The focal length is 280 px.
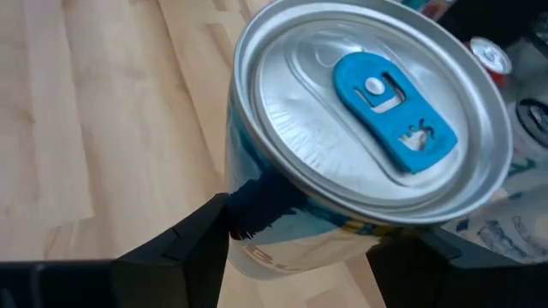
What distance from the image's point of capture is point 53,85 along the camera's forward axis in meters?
0.351

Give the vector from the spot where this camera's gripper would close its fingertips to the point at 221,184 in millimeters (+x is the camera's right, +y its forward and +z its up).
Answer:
(-73, 236, -17)

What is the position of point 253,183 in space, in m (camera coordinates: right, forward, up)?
(-0.004, 0.063, -0.006)

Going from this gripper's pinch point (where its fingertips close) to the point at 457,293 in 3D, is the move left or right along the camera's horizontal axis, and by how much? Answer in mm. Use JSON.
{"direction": "right", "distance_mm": 28}

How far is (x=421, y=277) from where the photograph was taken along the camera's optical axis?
0.220 feet

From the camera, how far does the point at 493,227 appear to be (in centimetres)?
26.5

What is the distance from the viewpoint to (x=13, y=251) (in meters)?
0.263

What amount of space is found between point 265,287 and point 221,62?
13.02 inches

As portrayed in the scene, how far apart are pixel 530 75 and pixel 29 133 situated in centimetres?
300.5

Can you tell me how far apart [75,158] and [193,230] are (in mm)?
319

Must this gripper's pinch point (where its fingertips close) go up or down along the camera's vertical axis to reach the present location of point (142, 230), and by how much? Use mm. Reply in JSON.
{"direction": "down", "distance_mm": 63}

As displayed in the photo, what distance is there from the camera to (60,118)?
334mm

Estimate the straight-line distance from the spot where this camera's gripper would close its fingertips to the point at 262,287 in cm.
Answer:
23.1

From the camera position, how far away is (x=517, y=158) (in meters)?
0.231

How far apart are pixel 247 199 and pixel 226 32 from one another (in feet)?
1.521

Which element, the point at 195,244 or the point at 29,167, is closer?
the point at 195,244

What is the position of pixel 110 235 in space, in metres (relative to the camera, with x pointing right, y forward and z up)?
(-0.169, 0.289, -0.084)

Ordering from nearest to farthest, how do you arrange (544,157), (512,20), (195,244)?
(195,244), (544,157), (512,20)

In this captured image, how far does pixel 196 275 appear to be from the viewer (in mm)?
65

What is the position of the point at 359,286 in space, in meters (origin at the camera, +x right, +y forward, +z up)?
(0.105, 0.329, -0.156)

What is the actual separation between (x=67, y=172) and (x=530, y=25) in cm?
256.8

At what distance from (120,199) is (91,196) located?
0.030 m

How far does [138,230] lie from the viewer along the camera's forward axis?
0.298 meters

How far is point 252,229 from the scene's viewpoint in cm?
8.3

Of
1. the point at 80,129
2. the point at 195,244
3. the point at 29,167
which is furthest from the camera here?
the point at 80,129

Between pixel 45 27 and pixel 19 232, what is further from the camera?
pixel 45 27
